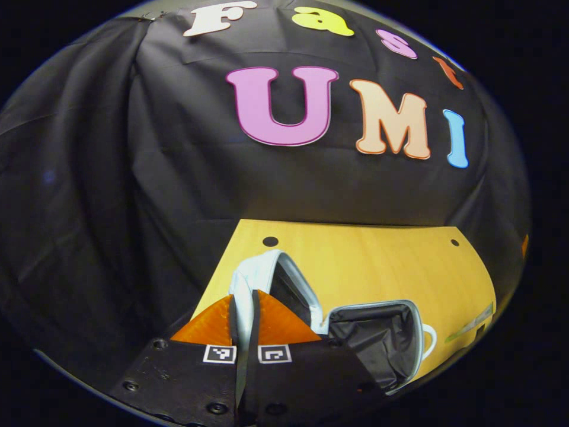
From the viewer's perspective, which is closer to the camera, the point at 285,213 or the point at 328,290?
the point at 328,290

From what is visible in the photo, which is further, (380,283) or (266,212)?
(266,212)

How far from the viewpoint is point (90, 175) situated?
0.32 metres

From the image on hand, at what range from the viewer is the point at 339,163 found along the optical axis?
23.06 inches

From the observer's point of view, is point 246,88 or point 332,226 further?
point 332,226

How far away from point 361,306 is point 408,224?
56.8 centimetres

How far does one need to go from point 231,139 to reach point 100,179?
45.6cm

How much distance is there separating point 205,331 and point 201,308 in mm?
390

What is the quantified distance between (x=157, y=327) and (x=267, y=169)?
94.4cm

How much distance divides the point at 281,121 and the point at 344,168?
0.26m

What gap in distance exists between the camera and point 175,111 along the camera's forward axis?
1.562 ft

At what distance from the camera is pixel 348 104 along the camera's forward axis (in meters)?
0.47

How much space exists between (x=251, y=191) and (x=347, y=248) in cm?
40.9

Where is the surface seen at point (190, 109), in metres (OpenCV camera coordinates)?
(-0.287, -0.396, 0.479)

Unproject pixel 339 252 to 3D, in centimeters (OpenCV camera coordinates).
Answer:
(18.6, 14.1, 59.4)

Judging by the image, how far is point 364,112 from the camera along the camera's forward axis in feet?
1.55

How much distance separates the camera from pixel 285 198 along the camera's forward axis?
0.69m

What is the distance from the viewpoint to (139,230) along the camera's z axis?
571mm

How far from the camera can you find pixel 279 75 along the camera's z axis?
418 millimetres

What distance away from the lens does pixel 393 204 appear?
26.17 inches

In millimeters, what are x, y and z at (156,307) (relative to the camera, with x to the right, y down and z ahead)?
(-566, 502, 626)
